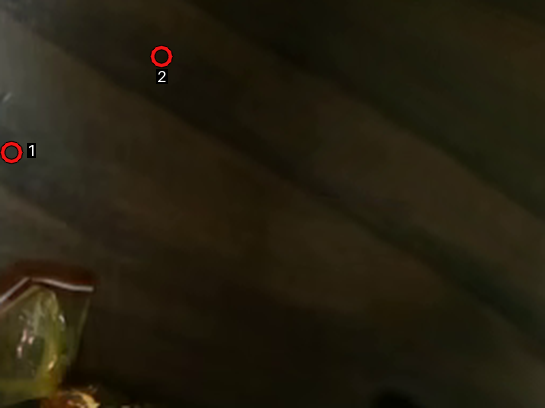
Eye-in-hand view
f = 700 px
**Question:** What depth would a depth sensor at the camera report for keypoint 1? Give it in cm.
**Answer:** 9.0 cm

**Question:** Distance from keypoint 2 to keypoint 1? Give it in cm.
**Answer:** 2.4 cm

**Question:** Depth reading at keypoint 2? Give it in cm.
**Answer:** 9.3 cm

